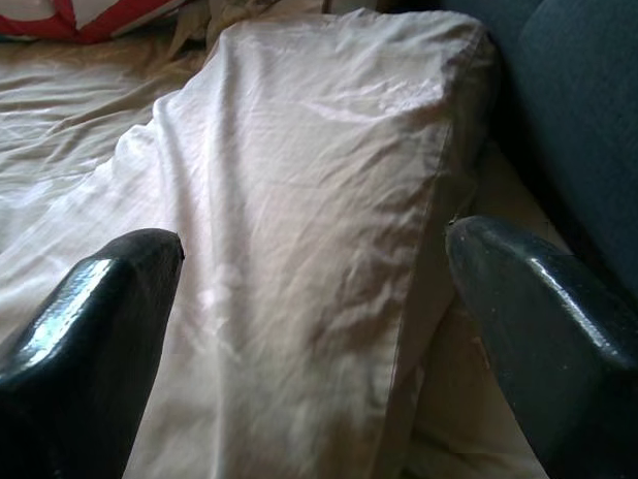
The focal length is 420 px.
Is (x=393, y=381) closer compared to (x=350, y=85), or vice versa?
(x=393, y=381)

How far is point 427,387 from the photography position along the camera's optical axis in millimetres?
328

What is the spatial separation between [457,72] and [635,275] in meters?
0.242

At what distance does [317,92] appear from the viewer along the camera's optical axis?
43.5 centimetres

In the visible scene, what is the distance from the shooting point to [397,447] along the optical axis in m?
0.270

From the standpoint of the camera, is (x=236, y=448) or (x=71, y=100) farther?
(x=71, y=100)

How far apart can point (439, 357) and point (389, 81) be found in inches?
10.51

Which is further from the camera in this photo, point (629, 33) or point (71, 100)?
point (71, 100)

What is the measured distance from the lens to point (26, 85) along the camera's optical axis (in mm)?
750

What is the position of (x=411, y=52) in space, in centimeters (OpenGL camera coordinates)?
(9.7, 19.8, -43.7)

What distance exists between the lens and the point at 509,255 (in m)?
0.078

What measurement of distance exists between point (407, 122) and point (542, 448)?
327mm

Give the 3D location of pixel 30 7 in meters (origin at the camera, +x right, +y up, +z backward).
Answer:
(-0.542, 0.436, -0.774)

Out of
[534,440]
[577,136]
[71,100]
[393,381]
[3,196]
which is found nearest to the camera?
[534,440]

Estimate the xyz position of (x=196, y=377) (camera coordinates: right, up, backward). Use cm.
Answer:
(-6.7, -7.5, -22.8)

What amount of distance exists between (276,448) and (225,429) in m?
0.026

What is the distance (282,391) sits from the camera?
221 millimetres

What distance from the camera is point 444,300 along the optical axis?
13.25 inches

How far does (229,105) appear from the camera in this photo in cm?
44.3

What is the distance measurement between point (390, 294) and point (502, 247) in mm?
197

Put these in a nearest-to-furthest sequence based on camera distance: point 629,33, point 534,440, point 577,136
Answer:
point 534,440 → point 629,33 → point 577,136

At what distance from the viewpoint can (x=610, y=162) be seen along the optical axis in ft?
1.118

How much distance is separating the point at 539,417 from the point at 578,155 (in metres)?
0.382
